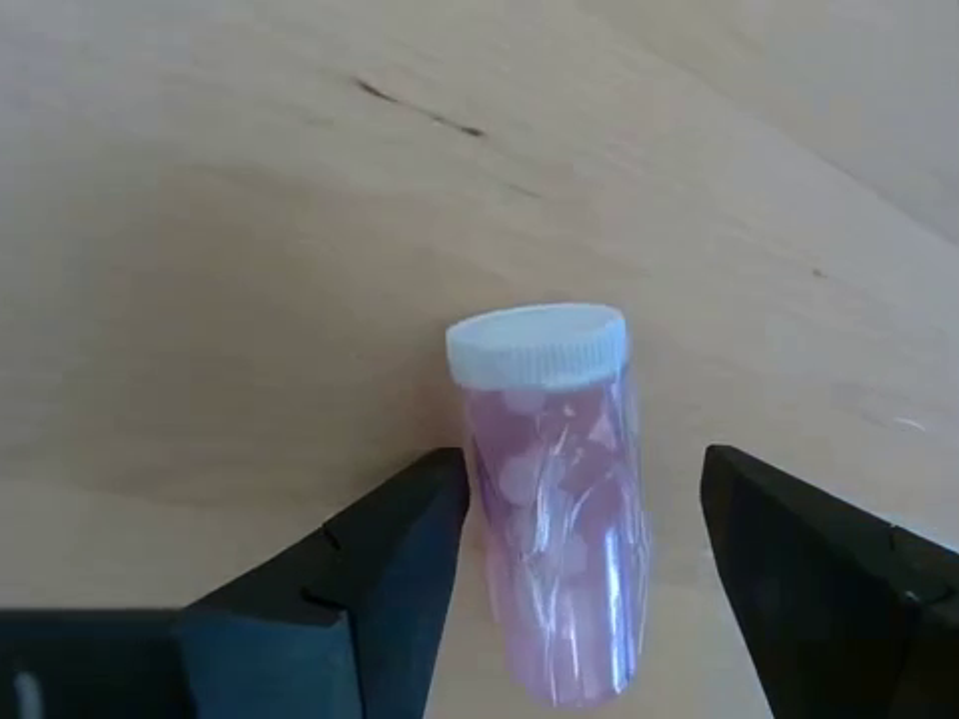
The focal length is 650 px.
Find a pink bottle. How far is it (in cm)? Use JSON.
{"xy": [538, 358], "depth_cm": 9.4}
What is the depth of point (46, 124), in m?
0.075
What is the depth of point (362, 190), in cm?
9.0
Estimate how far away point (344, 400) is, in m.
0.093
